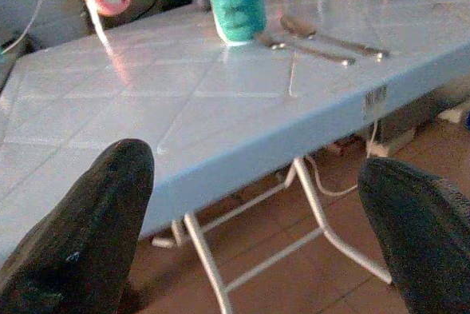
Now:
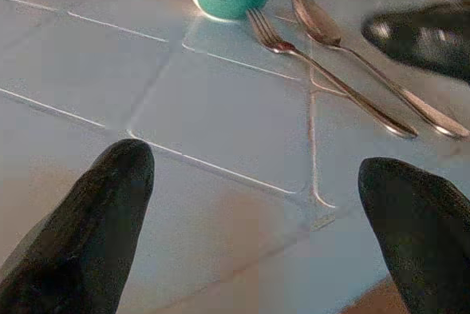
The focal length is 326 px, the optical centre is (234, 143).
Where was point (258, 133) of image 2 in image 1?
[260, 80]
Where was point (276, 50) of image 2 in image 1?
[273, 48]
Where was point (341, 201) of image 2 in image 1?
[302, 93]
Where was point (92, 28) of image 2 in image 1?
[170, 65]
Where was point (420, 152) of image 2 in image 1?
[355, 67]
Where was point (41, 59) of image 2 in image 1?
[148, 81]
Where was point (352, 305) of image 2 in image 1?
[302, 120]
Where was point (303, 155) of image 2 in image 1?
[284, 82]
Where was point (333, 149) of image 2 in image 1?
[301, 77]
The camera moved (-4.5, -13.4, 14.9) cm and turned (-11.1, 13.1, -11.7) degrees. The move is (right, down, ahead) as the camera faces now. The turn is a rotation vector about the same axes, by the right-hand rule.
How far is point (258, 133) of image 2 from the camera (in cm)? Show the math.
In image 1: (260, 80)
Lens distortion: small
With the camera's turn undone = (260, 80) rotated by (11.1, -13.1, 11.7) degrees = (205, 10)
Parallax in y = 10 - 133 = -123 px
Pixels from centre = 10 - 143 = -133 px
Depth = (focal length × move down - pixels from centre × move ahead) / parallax = (326 × (-13.4) - (-133) × 14.9) / (-123) = (-4368.4 - (-1981.7)) / (-123) = -2386.7 / (-123) = 19.4 cm
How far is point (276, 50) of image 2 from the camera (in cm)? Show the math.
In image 1: (273, 48)
Lens distortion: small
With the camera's turn undone = (273, 48) rotated by (11.1, -13.1, 11.7) degrees = (225, -21)
Parallax in y = -21 - 50 = -71 px
Pixels from centre = -21 - 143 = -164 px
Depth = (focal length × move down - pixels from centre × move ahead) / parallax = (326 × (-13.4) - (-164) × 14.9) / (-71) = (-4368.4 - (-2443.6)) / (-71) = -1924.8 / (-71) = 27.1 cm
